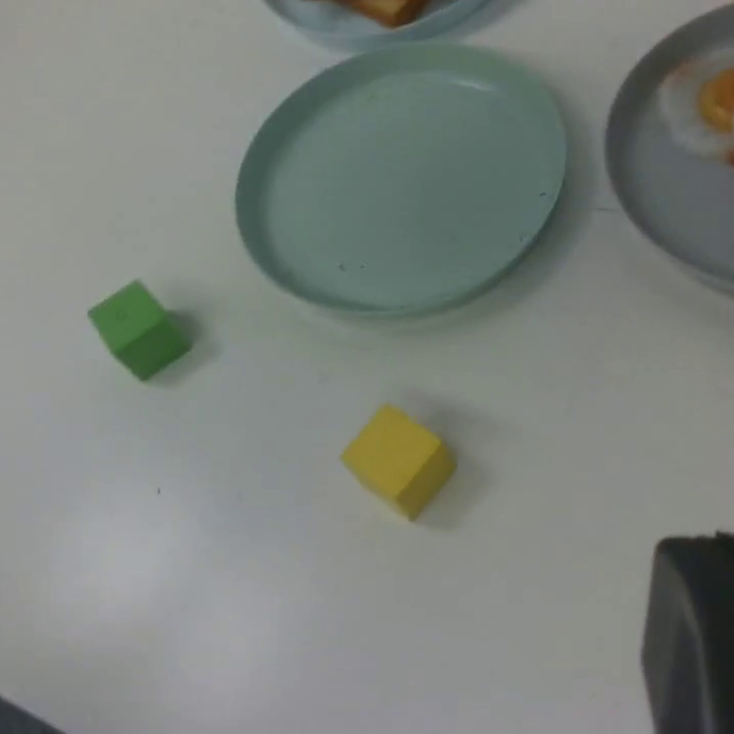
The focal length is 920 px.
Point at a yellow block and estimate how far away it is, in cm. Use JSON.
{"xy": [397, 457], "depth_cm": 41.9}
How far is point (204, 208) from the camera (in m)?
0.566
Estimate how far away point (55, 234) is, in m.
0.590
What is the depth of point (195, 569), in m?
0.459
